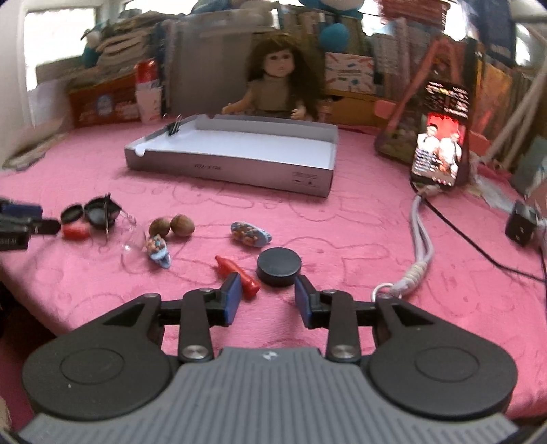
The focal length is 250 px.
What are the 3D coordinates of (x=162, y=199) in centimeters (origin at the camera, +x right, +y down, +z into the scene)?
(-12.7, -2.2, 27.8)

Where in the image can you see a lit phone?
(439, 154)

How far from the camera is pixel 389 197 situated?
30.4cm

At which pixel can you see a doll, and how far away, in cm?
[277, 82], 49.9 cm

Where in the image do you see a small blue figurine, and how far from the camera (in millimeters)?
(158, 251), 192 millimeters

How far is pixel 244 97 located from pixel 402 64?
403 millimetres

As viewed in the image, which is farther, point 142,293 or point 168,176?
point 168,176

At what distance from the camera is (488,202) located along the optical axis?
0.311 meters

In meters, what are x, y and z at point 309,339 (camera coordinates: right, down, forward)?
(0.024, 0.077, 0.147)

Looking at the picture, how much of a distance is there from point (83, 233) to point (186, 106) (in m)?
0.535

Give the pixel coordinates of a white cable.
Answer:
[421,246]

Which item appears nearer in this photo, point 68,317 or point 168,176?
point 68,317

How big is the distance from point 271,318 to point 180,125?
1.420 feet

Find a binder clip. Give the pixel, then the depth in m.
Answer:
[174,129], 0.447 m

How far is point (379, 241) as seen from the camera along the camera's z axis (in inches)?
9.01

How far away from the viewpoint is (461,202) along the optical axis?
0.304 m

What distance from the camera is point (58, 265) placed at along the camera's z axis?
17.9 centimetres

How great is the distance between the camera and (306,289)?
116 millimetres

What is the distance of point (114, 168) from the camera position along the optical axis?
35.4 cm

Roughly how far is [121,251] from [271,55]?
18.43 inches

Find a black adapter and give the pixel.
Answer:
[520, 225]

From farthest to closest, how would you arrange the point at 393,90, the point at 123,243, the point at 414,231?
1. the point at 393,90
2. the point at 414,231
3. the point at 123,243

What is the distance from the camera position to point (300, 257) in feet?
0.692
